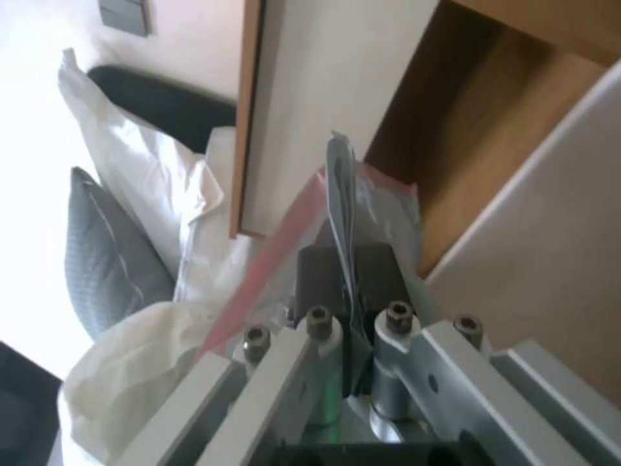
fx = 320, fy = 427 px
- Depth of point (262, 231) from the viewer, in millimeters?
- 549 mm.
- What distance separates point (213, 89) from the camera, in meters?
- 0.757 m.
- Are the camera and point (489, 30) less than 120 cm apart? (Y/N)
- Y.
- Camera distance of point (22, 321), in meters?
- 1.918 m.
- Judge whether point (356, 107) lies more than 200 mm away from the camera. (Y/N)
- Y.
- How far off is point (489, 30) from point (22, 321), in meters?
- 2.588 m.
